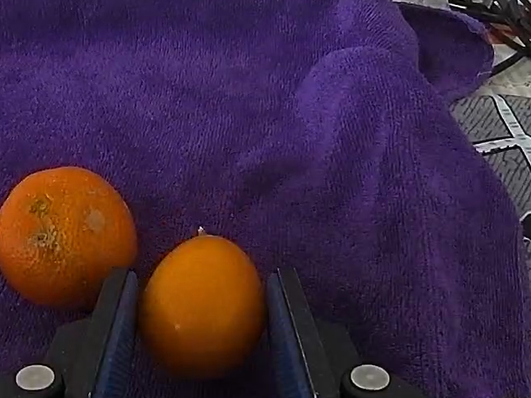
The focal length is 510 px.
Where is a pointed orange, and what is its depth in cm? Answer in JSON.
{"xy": [203, 304], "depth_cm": 10.4}
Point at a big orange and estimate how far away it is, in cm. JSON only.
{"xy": [63, 234], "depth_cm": 12.6}
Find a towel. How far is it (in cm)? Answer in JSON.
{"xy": [109, 89], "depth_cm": 21.3}
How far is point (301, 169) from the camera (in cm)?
16.7
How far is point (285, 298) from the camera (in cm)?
10.1
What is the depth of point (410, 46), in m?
0.173
